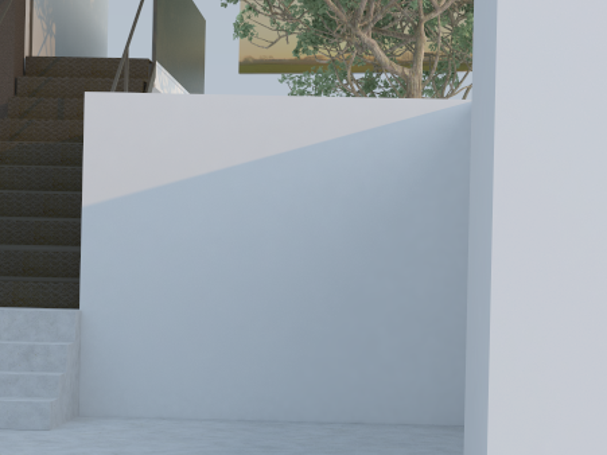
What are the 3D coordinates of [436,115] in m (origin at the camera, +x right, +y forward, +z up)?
(0.92, 8.19, 0.77)

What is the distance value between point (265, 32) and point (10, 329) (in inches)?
606

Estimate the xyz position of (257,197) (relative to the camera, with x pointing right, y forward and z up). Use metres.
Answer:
(-0.31, 8.24, 0.21)

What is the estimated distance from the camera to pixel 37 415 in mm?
7502

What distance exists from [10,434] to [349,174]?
2817 mm

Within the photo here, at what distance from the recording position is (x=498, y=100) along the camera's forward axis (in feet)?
13.6

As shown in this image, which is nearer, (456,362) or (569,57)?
(569,57)

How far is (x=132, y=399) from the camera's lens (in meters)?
8.24

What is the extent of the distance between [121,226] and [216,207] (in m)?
0.67

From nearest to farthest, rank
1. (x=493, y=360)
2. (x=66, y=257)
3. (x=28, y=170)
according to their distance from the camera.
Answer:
(x=493, y=360) → (x=66, y=257) → (x=28, y=170)

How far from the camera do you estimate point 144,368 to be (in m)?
8.24

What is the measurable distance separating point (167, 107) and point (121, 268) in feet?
3.81

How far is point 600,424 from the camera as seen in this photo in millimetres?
4099

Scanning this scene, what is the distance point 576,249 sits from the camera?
4124 mm

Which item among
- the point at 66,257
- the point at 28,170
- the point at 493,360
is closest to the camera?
the point at 493,360

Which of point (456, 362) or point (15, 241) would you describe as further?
point (15, 241)

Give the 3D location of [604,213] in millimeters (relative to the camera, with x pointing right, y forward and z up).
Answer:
(1055, 4125, 49)

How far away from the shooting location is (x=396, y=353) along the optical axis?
26.7ft

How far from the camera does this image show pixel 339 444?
23.3 ft

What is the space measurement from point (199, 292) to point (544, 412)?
442 centimetres

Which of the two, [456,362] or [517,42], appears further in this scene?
[456,362]

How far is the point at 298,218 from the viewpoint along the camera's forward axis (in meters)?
8.22

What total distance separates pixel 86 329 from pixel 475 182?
418cm
